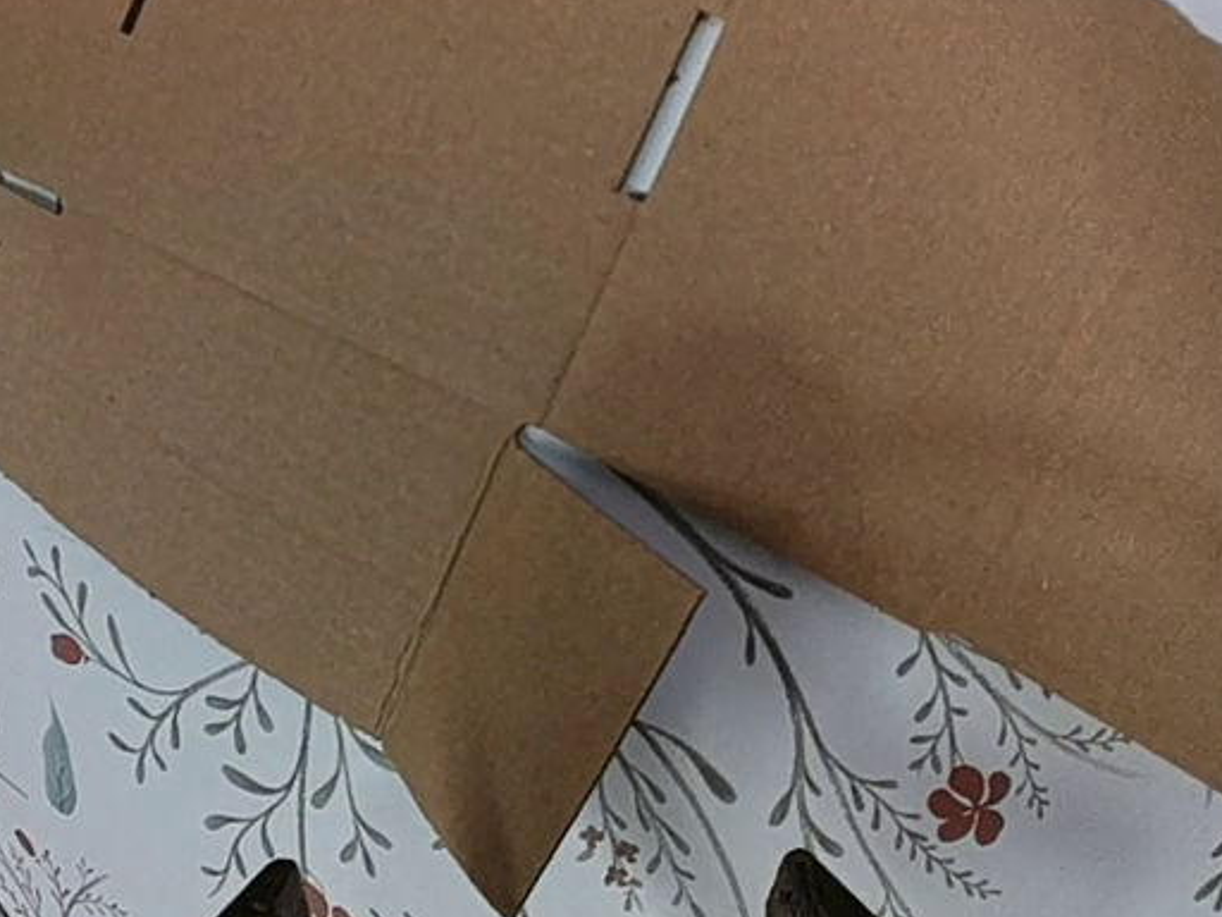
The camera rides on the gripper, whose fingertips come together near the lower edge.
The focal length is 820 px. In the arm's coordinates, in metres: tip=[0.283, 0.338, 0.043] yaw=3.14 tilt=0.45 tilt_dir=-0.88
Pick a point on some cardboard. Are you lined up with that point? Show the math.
Cardboard: at (936, 318)
Going straight down, the gripper lands at: (553, 873)
Gap right in the picture ≈ 0.050 m
Gap up in the picture ≈ 0.072 m
Picture right, in the arm's axes = (cos(yaw), sin(yaw)) = (cos(3.14), sin(3.14)) = (-1.000, 0.002)
Picture up, in the arm's axes = (-sin(yaw), cos(yaw)) = (-0.002, -1.000)
Move = gap right × picture right + gap up × picture up = 0.050 × (-1.000, 0.002) + 0.072 × (-0.002, -1.000) = (-0.050, -0.072) m
Goal = tip + move = (0.283, 0.338) + (-0.050, -0.072) = (0.233, 0.266) m
Distance to move = √((-0.050)² + (-0.072)²) = 0.088 m
Lined up (within 0.02 m)? 0.088 ≥ 0.02, so no
